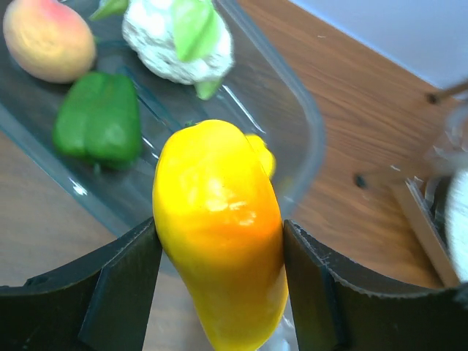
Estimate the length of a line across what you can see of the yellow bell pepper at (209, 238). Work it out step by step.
Actual span ≈ 5.5 cm
Edge pixels: (163, 247), (282, 226)
Span in the image = √((282 − 163)² + (247 − 226)²) = 121 px
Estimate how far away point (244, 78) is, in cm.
35.4
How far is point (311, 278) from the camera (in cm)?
9.3
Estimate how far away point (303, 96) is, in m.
0.324
